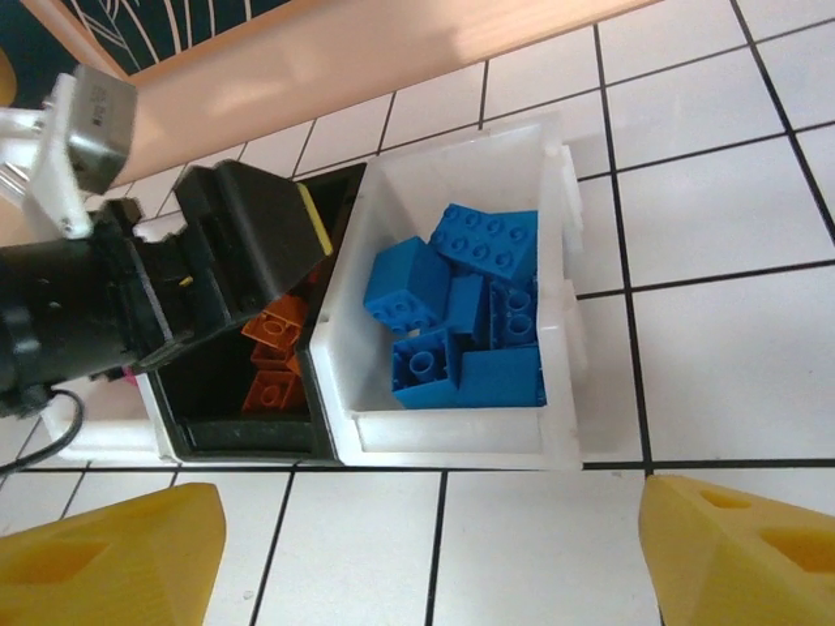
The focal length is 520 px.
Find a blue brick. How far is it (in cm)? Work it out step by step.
Position in the image: (407, 290)
Edge pixels: (396, 333), (422, 241)
Span in pixels = √((422 - 396)² + (333 - 241)²) = 96 px
Physical span ≈ 5.2 cm
Distance from the camera = focal length · physical span / span in pixels = 520 · 5.2 / 96 = 28.2 cm
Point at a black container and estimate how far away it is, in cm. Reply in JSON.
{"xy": [201, 390], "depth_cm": 30.0}
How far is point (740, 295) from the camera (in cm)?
26.0
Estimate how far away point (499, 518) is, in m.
0.247
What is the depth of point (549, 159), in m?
0.262
